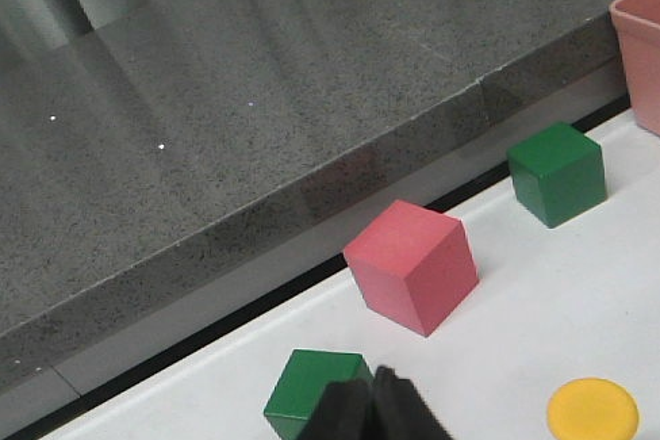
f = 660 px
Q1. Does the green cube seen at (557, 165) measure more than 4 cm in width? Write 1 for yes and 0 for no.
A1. 1

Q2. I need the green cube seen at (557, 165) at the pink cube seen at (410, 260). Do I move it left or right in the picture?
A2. left

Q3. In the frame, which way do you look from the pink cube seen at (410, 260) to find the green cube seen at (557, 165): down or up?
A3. up

